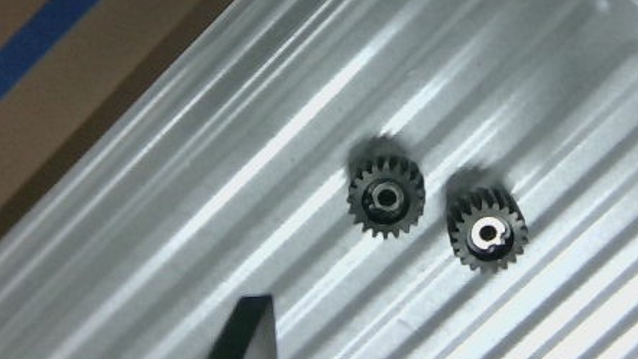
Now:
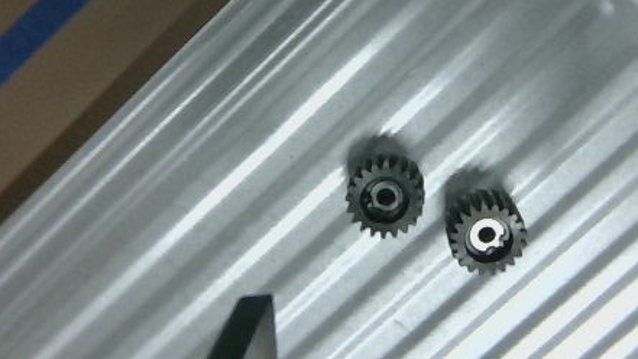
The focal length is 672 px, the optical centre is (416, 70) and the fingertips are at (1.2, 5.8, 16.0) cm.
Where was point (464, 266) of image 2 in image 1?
[466, 265]
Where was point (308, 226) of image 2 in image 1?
[311, 228]
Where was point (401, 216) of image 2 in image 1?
[402, 216]
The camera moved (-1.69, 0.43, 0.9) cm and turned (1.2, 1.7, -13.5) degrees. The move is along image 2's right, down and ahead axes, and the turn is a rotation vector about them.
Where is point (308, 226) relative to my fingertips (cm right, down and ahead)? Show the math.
Same point in image 1: (311, 228)
Lens distortion: small
With the camera's turn undone = (311, 228) rotated by (-1.2, -1.7, 13.5) degrees = (254, 212)
Shift in x = 254 - 308 = -54 px
Pixels from centre = 254 - 416 = -162 px
Depth = (focal length * move right - pixels from centre * move ahead) / shift = (672 * (-1.69) - (-162) * 0.9) / (-54) = (-1135.68 - (-145.8)) / (-54) = -989.88 / (-54) = 18.3 cm
Right of the camera = (x - centre x) * depth / focal length = (308 - 416) * 18.3 / 672 = -2.9 cm
Down from the camera = (y - centre y) * depth / focal length = (226 - 70) * 18.3 / 672 = 4.2 cm
From the fingertips = (right, down, depth) - fingertips = (-2.9, 4.2, 18.3) - (1.2, 5.8, 16.0) = (-4.1, -1.6, 2.3) cm
Is that point where the fingertips would close? no
